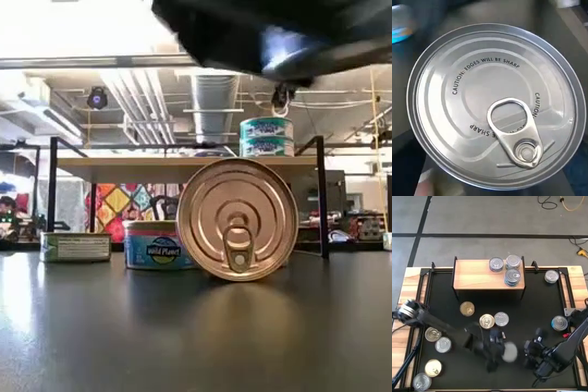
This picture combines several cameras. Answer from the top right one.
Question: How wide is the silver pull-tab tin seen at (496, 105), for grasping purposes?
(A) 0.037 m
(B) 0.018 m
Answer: B

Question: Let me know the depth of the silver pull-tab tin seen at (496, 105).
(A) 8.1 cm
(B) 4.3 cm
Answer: A

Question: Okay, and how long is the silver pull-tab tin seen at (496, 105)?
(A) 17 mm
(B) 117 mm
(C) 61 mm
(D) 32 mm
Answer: D

